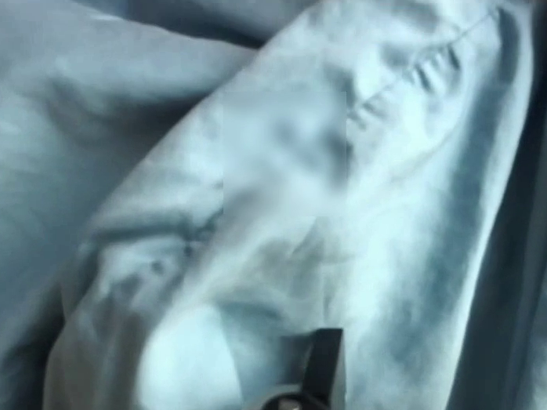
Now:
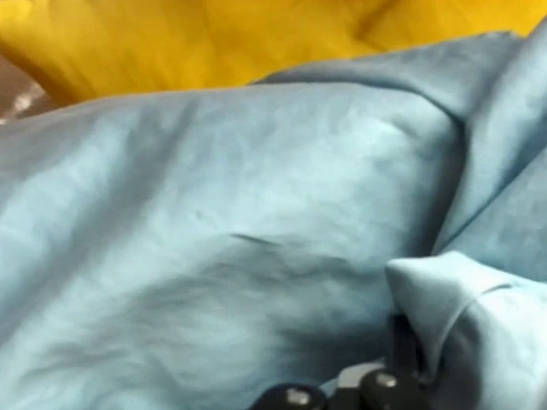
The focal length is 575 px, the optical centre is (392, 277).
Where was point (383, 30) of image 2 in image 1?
out of view
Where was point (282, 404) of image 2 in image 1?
on the gripper
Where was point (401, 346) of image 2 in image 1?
on the gripper
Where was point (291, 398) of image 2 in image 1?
on the gripper
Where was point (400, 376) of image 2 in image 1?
on the gripper
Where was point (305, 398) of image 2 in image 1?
on the gripper
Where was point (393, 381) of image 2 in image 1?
on the gripper
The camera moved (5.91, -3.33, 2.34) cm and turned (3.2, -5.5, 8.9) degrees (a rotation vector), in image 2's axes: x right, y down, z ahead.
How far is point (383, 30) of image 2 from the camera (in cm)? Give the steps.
In image 1: out of view, so can't triangulate
Depth by eye ≈ 39.2 cm
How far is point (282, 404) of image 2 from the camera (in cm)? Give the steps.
In image 1: it moves with the camera, so can't triangulate
Depth by eye ≈ 11.4 cm
